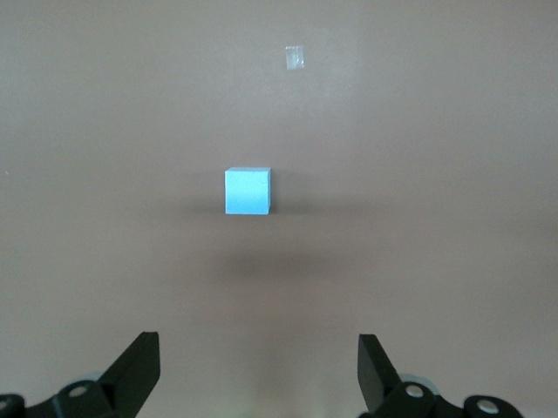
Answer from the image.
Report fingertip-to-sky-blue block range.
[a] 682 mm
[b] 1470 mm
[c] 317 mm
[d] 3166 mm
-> [c]
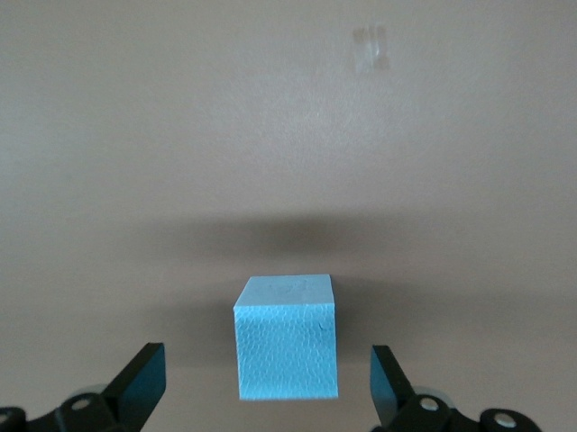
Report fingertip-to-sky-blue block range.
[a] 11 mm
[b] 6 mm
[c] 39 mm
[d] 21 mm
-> [c]
